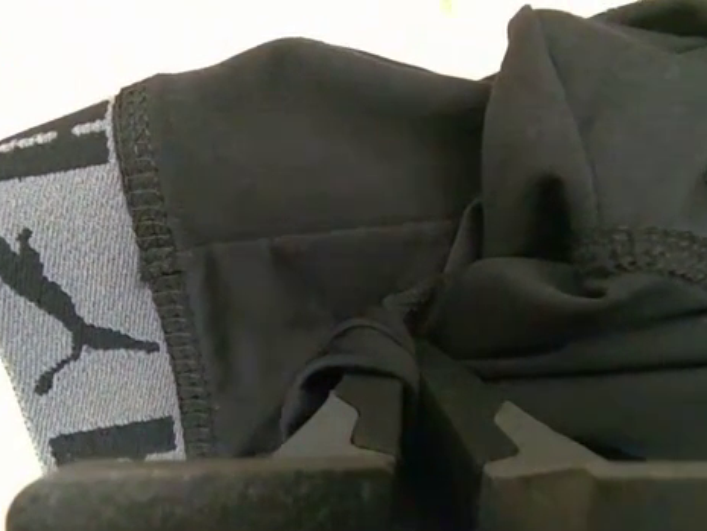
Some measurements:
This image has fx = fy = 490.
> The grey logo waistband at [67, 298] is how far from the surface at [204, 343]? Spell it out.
Three centimetres
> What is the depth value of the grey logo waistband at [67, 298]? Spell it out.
Ten centimetres
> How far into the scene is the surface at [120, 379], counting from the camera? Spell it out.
Eleven centimetres
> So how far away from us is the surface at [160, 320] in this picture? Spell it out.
Ten centimetres
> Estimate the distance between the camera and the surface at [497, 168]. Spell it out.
Ten centimetres
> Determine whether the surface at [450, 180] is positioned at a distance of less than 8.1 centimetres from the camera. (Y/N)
N
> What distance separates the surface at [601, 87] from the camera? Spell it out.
Ten centimetres
